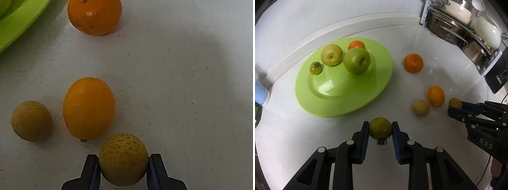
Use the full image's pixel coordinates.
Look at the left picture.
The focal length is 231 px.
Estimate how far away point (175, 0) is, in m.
0.196
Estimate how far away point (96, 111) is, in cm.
13.0
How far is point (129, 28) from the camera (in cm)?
18.6
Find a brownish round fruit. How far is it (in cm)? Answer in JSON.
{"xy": [30, 121], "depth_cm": 13.5}
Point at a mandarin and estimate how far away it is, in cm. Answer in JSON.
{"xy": [94, 9], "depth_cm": 15.7}
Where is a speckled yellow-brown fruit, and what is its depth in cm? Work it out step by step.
Position in the image: (123, 158)
Endpoints: (123, 132), (123, 186)
Apparent span = 186 - 132 = 54 px
Physical span ≈ 2.8 cm
Distance from the camera = focal length × physical span / apparent span = 231 × 2.8 / 54 = 12.0 cm
